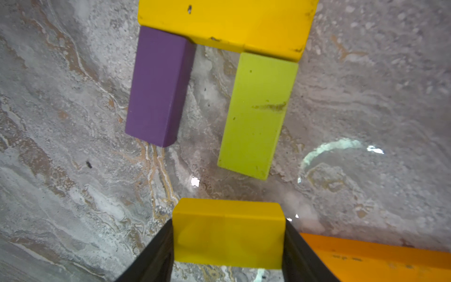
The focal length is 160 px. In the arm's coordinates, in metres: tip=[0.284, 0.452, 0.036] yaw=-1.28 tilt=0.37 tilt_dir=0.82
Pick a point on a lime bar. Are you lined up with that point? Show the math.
Lime bar: at (256, 114)
Spot straight below the gripper: (226, 228)
Offset right in the picture: about 0.015 m
Offset up in the picture: about 0.063 m
Picture right, in the arm's axes = (cos(yaw), sin(yaw)) = (cos(-1.28), sin(-1.28)) = (0.287, -0.958)
Picture up, in the arm's axes = (-sin(yaw), cos(yaw)) = (0.958, 0.287)
Move = offset right * picture right + offset up * picture up = 0.015 * (0.287, -0.958) + 0.063 * (0.958, 0.287) = (0.065, 0.004) m
Target = tip + move = (0.284, 0.452) + (0.065, 0.004) = (0.349, 0.456) m
Length of the move = sqrt(0.065^2 + 0.004^2) = 0.065 m
Lined up (within 0.02 m)? 0.065 >= 0.02, so no
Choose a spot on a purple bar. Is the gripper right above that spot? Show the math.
Purple bar: at (158, 85)
Spot straight below the gripper: (226, 228)
Offset right in the picture: about -0.040 m
Offset up in the picture: about 0.078 m
Picture right, in the arm's axes = (cos(yaw), sin(yaw)) = (cos(-1.28), sin(-1.28)) = (0.287, -0.958)
Picture up, in the arm's axes = (-sin(yaw), cos(yaw)) = (0.958, 0.287)
Move = offset right * picture right + offset up * picture up = -0.040 * (0.287, -0.958) + 0.078 * (0.958, 0.287) = (0.063, 0.061) m
Target = tip + move = (0.284, 0.452) + (0.063, 0.061) = (0.347, 0.513) m
Length of the move = sqrt(0.063^2 + 0.061^2) = 0.088 m
Lined up (within 0.02 m)? 0.088 >= 0.02, so no
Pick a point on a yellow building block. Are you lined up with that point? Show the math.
Yellow building block: at (228, 234)
Spot straight below the gripper: (226, 228)
Offset right in the picture: about 0.002 m
Offset up in the picture: about 0.005 m (as if seen from straight overhead; perspective puts the point's pixel below the landing spot)
Picture right, in the arm's axes = (cos(yaw), sin(yaw)) = (cos(-1.28), sin(-1.28)) = (0.287, -0.958)
Picture up, in the arm's axes = (-sin(yaw), cos(yaw)) = (0.958, 0.287)
Move = offset right * picture right + offset up * picture up = 0.002 * (0.287, -0.958) + 0.005 * (0.958, 0.287) = (0.005, 0.000) m
Target = tip + move = (0.284, 0.452) + (0.005, 0.000) = (0.289, 0.452) m
Length of the move = sqrt(0.005^2 + 0.000^2) = 0.005 m
Lined up (within 0.02 m)? 0.005 < 0.02, so yes
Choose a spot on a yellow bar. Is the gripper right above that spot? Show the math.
Yellow bar: at (227, 21)
Spot straight below the gripper: (226, 228)
Offset right in the picture: about -0.001 m
Offset up in the picture: about 0.106 m
Picture right, in the arm's axes = (cos(yaw), sin(yaw)) = (cos(-1.28), sin(-1.28)) = (0.287, -0.958)
Picture up, in the arm's axes = (-sin(yaw), cos(yaw)) = (0.958, 0.287)
Move = offset right * picture right + offset up * picture up = -0.001 * (0.287, -0.958) + 0.106 * (0.958, 0.287) = (0.101, 0.031) m
Target = tip + move = (0.284, 0.452) + (0.101, 0.031) = (0.385, 0.483) m
Length of the move = sqrt(0.101^2 + 0.031^2) = 0.106 m
Lined up (within 0.02 m)? 0.106 >= 0.02, so no
